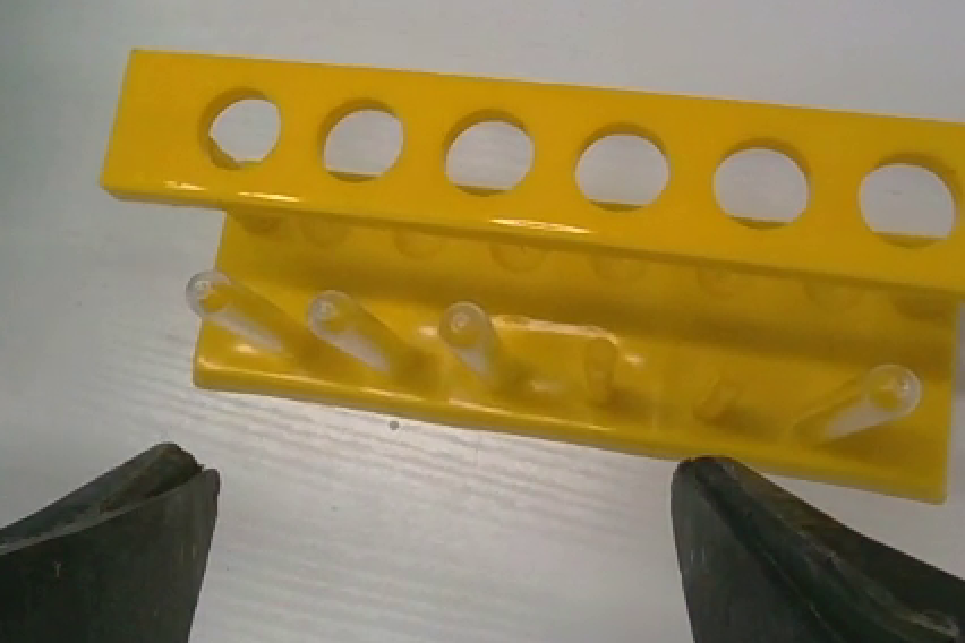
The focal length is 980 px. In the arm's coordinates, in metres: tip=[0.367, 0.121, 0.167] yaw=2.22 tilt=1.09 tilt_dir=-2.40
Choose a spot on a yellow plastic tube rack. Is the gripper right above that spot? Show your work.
Yellow plastic tube rack: at (664, 329)
Where the gripper would land: (527, 516)
Offset right in the image ≈ 0.043 m
Offset up in the image ≈ 0.055 m
Image right, in the arm's axes = (cos(yaw), sin(yaw)) = (cos(2.22), sin(2.22)) = (-0.605, 0.797)
Image up, in the arm's axes = (-sin(yaw), cos(yaw)) = (-0.797, -0.605)
Move = offset right * image right + offset up * image up = 0.043 * (-0.605, 0.797) + 0.055 * (-0.797, -0.605) = (-0.070, 0.001) m
Goal = tip + move = (0.367, 0.121) + (-0.070, 0.001) = (0.297, 0.122) m
Distance to move = sqrt((-0.070)^2 + 0.001^2) = 0.070 m
Lined up (within 0.02 m)? 0.070 >= 0.02, so no
